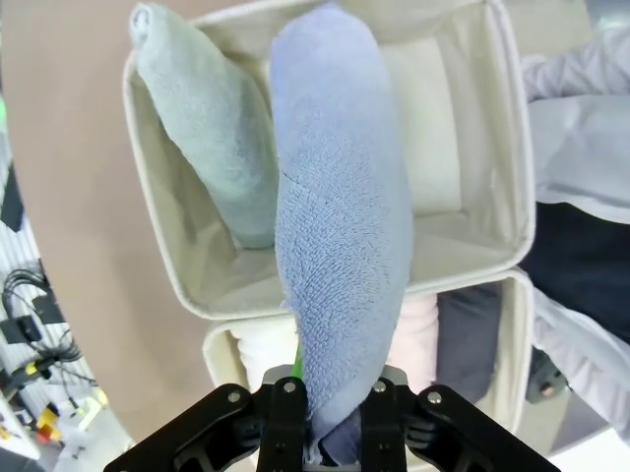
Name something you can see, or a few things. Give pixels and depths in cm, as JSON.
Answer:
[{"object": "pale mint cone towel", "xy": [212, 148], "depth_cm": 23.6}, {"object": "blue towel", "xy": [340, 247], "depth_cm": 12.6}]

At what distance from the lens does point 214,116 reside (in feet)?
0.706

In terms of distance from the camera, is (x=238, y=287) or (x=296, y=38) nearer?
(x=296, y=38)

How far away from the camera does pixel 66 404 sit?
65.5 cm

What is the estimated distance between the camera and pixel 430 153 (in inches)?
13.96

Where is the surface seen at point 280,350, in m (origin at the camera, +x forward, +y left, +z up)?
(0.325, 0.034, -0.099)

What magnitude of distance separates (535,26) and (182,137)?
142.4 cm

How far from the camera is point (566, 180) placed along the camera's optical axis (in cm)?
32.4

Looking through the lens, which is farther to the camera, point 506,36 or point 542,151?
point 542,151

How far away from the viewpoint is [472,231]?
318 mm

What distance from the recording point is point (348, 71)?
16.6 centimetres

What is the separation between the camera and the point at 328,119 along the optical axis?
0.153 m

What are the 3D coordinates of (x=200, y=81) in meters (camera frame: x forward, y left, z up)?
(0.192, 0.070, 0.099)

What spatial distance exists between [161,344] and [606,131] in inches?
23.56

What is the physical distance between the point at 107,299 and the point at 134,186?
0.542 ft

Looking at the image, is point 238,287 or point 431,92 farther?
point 431,92

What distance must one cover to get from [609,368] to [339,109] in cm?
43.0

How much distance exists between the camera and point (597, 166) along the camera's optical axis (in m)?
0.284
